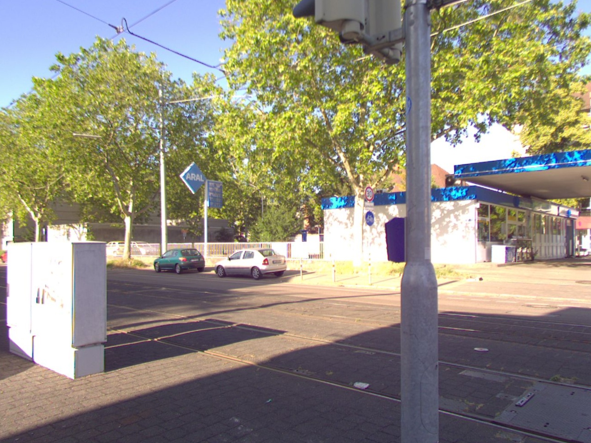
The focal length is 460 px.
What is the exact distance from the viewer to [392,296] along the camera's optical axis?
44.0 feet

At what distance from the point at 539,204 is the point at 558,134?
2295 cm

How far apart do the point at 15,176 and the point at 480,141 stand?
37021mm

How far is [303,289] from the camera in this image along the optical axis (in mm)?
15908

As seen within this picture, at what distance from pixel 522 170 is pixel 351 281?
9.68 m

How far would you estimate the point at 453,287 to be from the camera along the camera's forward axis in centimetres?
1605

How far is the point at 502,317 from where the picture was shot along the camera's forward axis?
836 cm

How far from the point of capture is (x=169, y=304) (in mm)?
10612

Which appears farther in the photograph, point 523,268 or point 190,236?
point 190,236

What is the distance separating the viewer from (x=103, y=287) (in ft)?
16.0

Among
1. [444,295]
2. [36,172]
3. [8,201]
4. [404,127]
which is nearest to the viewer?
[404,127]

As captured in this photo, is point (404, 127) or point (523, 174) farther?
point (523, 174)

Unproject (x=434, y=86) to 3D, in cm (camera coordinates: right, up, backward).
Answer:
(58, 55, -192)

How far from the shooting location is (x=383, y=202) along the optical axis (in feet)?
85.6

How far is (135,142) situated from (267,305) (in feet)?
82.6

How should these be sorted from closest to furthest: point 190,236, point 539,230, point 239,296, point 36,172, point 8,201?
1. point 239,296
2. point 539,230
3. point 36,172
4. point 8,201
5. point 190,236

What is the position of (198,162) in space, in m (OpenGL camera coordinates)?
(-7.35, 4.32, -34.82)

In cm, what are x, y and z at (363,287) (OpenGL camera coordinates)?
(262, -248, -1735)

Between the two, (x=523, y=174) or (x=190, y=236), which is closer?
(x=523, y=174)

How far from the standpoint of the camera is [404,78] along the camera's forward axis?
1864 millimetres

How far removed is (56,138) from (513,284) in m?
28.5

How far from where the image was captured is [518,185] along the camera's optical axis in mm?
26244

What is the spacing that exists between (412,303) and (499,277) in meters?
8.91
